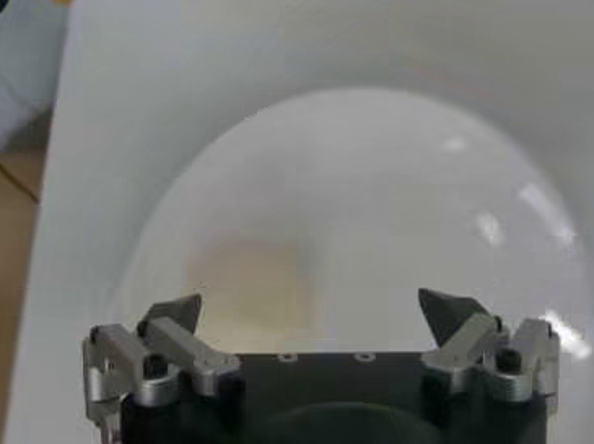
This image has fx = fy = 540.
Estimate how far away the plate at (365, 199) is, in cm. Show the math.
Physical size ≈ 27.3 cm
Opposite edges: (161, 202), (578, 255)
Size in the image = √((578 - 161)² + (255 - 202)²) = 420 px
Depth = focal length × physical size / size in the image = 540 × 27.3 / 420 = 35.1 cm
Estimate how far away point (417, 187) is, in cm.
36.2
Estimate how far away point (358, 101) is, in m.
0.345
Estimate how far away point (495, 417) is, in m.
0.143
